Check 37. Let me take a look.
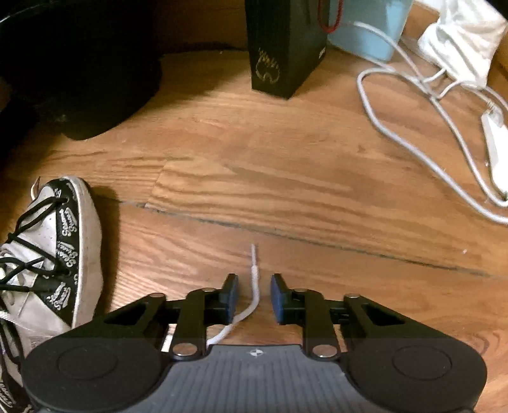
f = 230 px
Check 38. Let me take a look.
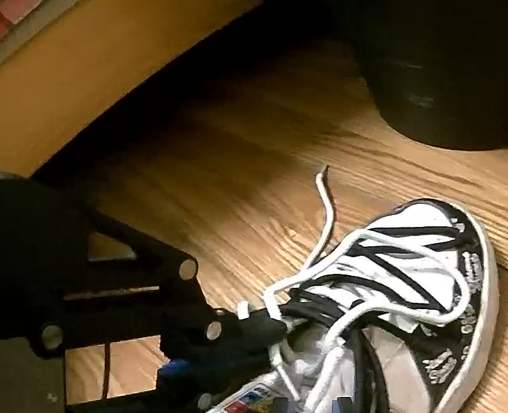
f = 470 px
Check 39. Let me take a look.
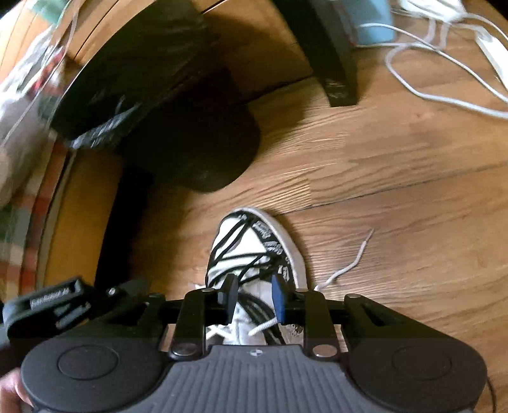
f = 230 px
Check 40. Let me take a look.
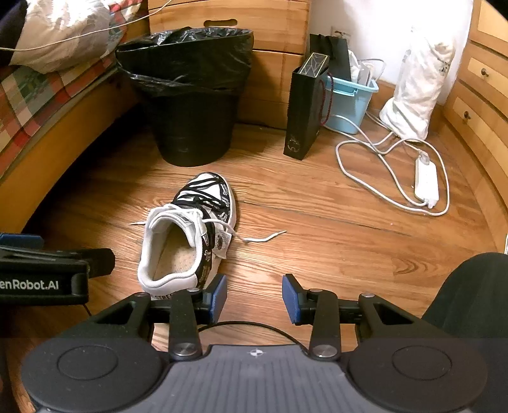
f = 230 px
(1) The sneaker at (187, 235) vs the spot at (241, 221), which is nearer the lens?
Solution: the sneaker at (187, 235)
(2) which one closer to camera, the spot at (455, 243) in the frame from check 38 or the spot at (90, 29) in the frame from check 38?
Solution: the spot at (455, 243) in the frame from check 38
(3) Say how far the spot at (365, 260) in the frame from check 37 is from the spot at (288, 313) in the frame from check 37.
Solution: around 11.8cm
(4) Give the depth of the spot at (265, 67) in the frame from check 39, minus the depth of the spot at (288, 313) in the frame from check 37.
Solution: 32.3cm
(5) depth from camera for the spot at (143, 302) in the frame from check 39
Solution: around 8.1cm
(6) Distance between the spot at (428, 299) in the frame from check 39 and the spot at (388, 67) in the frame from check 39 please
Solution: around 41.6cm
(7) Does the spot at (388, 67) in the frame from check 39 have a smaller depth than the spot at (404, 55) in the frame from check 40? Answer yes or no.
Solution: yes
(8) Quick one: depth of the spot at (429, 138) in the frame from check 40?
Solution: around 74.3cm
